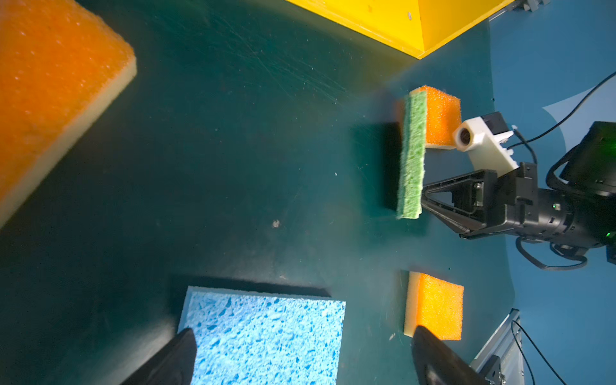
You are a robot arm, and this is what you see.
Q: Using a depth slice that isolates whichever of the blue sponge at (x=268, y=338) and the green sponge at (x=415, y=102) is nearer, would the slice contain the green sponge at (x=415, y=102)?
A: no
Q: If the robot clears objects from right to left in the image, which does it pick first, the small orange sponge at (x=443, y=119) or the blue sponge at (x=268, y=338)?
A: the small orange sponge
Q: Suppose the small orange sponge at (x=443, y=119) gets towed away from the blue sponge at (x=268, y=338). Which side of the small orange sponge at (x=443, y=119) is at the front, left or right?
A: right
Q: Suppose the green sponge at (x=415, y=102) and a cup placed at the exact middle of the image trade positions. Which way does the cup travel, left or right?
A: right
Q: If the blue sponge at (x=268, y=338) gets picked up only if it is not closer to the camera than the small orange sponge at (x=443, y=119), does the blue sponge at (x=268, y=338) get picked up?
A: no
